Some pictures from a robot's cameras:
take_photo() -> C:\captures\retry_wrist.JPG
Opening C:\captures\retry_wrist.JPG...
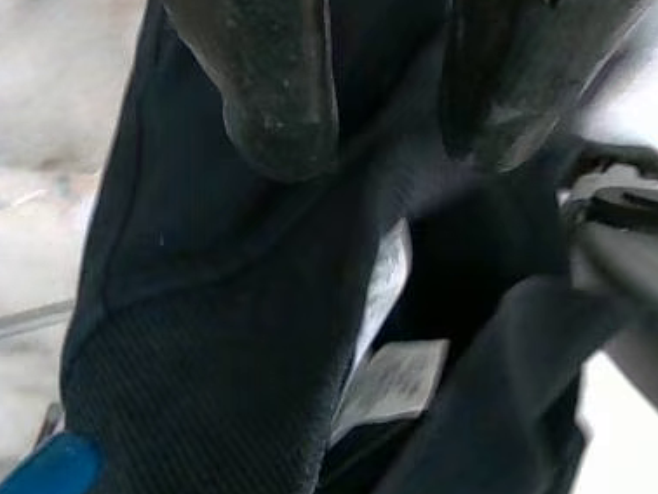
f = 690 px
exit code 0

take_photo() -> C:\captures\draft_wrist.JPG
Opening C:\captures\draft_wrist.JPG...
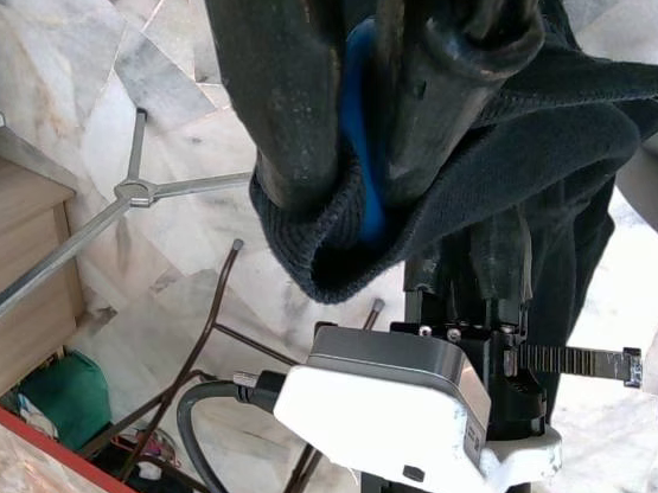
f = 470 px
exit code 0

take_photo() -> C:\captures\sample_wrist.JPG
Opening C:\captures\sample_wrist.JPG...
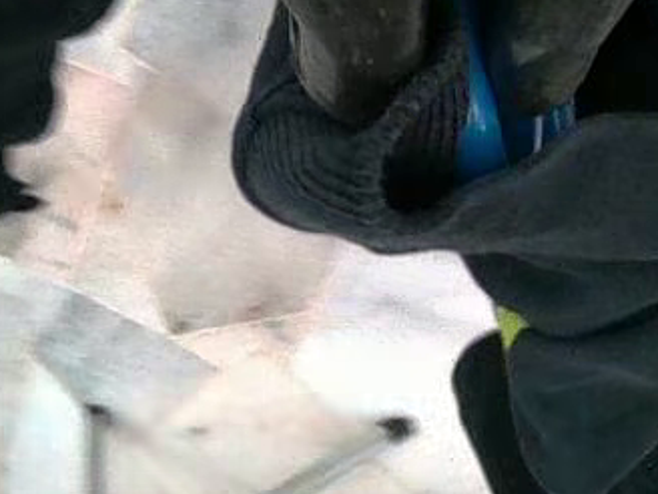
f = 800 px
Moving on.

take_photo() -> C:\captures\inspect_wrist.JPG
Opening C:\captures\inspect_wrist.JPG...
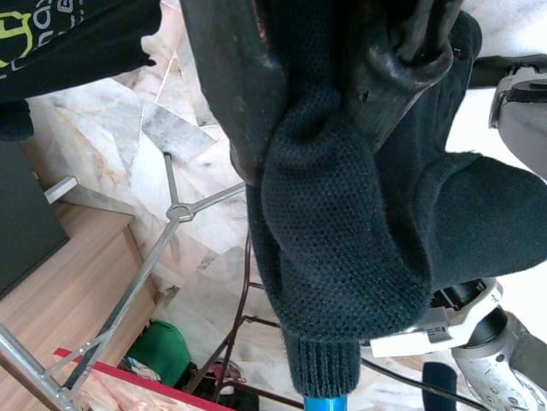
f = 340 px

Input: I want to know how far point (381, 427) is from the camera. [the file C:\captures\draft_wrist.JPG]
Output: around 4.8 inches
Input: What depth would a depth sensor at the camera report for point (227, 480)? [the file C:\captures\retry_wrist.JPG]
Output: around 3.6 inches
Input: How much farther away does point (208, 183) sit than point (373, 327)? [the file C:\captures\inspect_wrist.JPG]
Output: around 43.3 inches
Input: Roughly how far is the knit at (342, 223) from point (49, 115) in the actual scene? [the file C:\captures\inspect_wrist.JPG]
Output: around 53.6 inches
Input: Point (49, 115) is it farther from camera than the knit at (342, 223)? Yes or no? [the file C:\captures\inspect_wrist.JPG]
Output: yes
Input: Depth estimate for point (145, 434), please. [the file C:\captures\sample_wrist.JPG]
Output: around 42.0 inches
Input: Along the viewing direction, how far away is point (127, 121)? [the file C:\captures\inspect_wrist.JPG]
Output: around 42.5 inches
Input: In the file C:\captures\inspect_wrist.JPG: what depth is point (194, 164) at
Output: around 44.3 inches
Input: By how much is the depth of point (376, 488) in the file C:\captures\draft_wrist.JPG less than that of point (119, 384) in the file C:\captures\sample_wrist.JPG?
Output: 34.0 inches
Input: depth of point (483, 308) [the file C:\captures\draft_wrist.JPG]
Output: around 7.1 inches
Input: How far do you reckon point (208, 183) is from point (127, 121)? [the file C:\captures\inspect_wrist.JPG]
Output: around 12.7 inches
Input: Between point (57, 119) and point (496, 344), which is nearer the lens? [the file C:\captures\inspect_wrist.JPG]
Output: point (496, 344)
